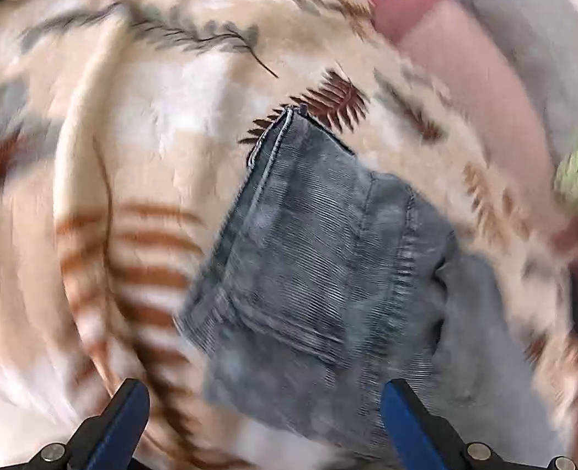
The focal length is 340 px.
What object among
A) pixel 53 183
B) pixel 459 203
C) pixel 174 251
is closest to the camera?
pixel 53 183

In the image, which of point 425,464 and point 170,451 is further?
point 170,451

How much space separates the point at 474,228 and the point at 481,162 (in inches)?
8.21

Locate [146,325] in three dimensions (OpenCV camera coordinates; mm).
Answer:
(-65, 40, 140)

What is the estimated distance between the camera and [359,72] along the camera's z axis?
1.234ft

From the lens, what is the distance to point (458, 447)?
0.211ft

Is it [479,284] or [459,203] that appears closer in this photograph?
[479,284]

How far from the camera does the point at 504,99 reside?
0.57 metres

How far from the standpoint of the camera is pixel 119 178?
15.6 centimetres

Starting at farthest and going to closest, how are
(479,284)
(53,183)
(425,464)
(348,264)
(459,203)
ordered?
(459,203) > (479,284) > (348,264) > (53,183) > (425,464)

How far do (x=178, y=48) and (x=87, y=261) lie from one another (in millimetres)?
180

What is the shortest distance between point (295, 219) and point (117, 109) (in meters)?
0.12

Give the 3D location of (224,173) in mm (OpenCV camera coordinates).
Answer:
(-37, -36, 193)

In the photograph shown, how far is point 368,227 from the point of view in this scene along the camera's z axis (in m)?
0.20

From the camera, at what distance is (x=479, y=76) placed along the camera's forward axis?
559 mm

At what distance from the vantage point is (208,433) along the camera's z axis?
142 mm

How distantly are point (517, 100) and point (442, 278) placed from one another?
0.60m

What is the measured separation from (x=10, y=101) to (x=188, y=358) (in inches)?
6.99

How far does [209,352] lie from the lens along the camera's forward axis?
142mm

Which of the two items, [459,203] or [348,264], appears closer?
[348,264]

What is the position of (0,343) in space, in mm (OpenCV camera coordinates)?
(-131, 43, 106)

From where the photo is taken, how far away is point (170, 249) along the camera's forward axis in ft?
0.51

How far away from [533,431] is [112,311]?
1.691 ft
